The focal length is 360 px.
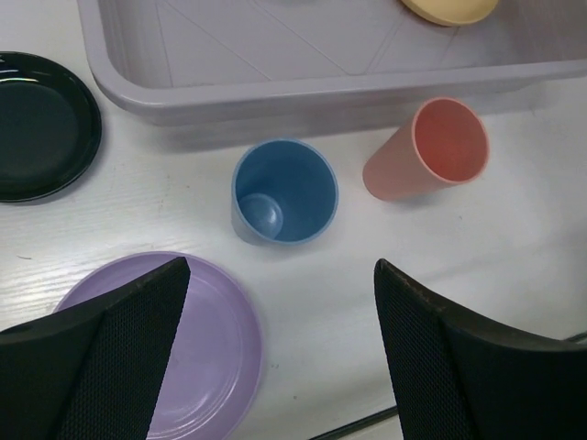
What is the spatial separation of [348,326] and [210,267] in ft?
0.562

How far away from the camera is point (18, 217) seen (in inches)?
13.41

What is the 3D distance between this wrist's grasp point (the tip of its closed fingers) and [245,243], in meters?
0.250

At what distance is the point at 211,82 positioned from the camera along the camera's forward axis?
1.347 ft

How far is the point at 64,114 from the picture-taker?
35.9 cm

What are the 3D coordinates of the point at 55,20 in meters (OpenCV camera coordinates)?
(-0.253, -0.216, 0.379)

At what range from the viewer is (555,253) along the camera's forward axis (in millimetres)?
517

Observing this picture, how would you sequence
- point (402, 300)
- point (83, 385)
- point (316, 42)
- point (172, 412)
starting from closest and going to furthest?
point (83, 385)
point (402, 300)
point (172, 412)
point (316, 42)

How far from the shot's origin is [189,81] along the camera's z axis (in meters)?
0.404

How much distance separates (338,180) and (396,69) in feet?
0.604

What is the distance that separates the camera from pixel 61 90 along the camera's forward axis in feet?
1.180

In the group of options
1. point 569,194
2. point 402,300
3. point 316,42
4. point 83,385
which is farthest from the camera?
point 569,194

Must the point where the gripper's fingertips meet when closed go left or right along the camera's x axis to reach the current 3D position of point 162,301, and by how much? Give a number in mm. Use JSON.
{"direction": "left", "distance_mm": 37}

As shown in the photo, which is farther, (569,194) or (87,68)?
(569,194)

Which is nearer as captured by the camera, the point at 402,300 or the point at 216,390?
the point at 402,300

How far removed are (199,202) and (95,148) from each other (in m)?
0.114

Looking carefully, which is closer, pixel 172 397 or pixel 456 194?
pixel 172 397

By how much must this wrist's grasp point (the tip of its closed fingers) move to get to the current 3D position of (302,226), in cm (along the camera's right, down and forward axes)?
(1.4, -1.3, 19.5)

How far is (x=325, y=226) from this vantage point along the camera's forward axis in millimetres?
287

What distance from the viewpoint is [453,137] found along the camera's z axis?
38.1cm

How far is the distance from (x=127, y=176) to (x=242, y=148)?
126mm

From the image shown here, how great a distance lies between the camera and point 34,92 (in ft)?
1.164

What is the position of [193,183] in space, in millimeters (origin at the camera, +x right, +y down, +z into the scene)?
(-109, -43, 391)

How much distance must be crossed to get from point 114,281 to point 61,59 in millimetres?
242

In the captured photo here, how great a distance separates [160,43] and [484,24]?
474 mm

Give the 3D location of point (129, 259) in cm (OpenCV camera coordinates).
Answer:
(-15.5, 3.5, 33.9)

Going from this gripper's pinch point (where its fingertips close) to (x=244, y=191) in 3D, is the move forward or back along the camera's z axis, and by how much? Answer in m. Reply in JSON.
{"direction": "forward", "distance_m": 0.228}
